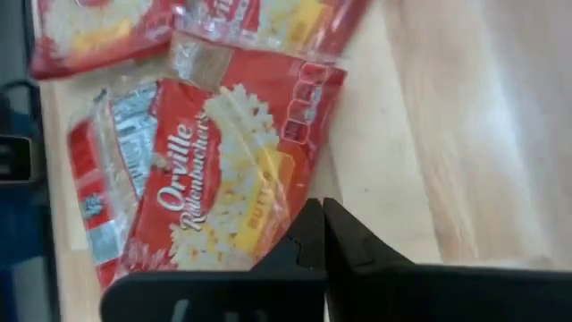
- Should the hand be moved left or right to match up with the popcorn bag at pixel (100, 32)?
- Left
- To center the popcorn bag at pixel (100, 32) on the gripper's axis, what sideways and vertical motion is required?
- 15.5 centimeters to the left; 7.1 centimeters up
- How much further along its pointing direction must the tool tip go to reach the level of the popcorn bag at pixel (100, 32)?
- Roughly 14.6 centimeters
